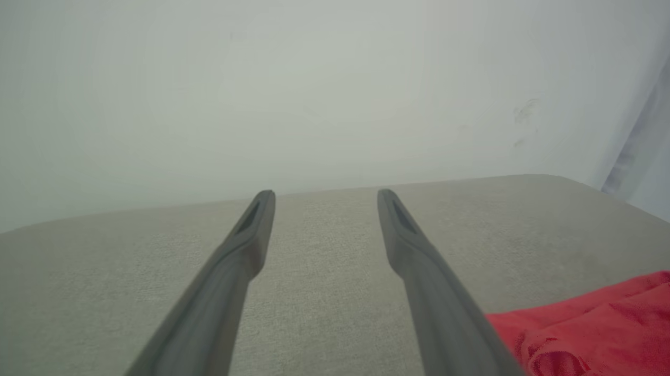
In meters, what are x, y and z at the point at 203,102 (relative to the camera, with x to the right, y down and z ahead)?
(-0.253, -0.166, 0.493)

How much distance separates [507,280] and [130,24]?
0.664 m

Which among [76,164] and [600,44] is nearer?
[76,164]

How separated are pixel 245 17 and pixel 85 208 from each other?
0.509 metres

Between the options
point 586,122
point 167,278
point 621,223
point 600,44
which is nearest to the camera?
point 167,278

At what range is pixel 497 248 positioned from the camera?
0.329m

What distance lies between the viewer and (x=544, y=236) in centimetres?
35.4

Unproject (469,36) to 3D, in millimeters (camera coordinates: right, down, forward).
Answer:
(301, -340, 562)

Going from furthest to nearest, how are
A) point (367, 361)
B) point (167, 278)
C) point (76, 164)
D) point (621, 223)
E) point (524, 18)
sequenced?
point (524, 18) > point (76, 164) > point (621, 223) > point (167, 278) > point (367, 361)

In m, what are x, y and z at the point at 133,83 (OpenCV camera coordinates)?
(-0.363, -0.189, 0.452)

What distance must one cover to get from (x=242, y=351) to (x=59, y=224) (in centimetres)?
37.7

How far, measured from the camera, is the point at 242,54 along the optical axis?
1.550 ft

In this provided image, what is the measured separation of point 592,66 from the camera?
67.4cm

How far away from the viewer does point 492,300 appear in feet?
0.850

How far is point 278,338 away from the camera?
221 mm

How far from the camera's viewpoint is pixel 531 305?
254 mm

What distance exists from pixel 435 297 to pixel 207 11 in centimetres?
55.3

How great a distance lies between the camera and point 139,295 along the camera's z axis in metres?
0.254

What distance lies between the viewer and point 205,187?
1.861 feet

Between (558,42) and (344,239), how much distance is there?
29.81 inches

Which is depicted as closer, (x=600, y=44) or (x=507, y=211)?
(x=507, y=211)

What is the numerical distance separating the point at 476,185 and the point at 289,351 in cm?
44.3
